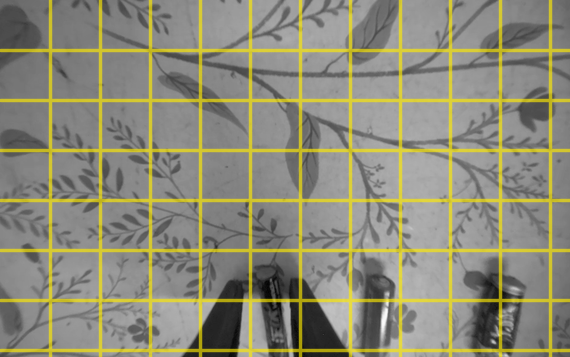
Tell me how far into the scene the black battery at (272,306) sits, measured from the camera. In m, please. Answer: 0.090 m
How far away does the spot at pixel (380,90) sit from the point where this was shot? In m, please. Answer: 0.085 m
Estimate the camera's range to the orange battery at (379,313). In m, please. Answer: 0.094 m
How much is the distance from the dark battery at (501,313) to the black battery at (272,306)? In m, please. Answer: 0.104 m
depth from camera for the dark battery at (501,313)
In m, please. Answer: 0.100 m
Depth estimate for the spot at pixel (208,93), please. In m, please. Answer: 0.081 m
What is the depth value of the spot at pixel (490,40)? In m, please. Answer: 0.084 m
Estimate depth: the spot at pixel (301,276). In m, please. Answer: 0.096 m
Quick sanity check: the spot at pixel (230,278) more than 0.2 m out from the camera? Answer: nope
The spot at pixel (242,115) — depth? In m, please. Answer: 0.083 m
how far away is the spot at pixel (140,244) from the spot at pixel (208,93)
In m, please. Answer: 0.071 m
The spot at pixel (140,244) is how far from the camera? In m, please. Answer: 0.090 m
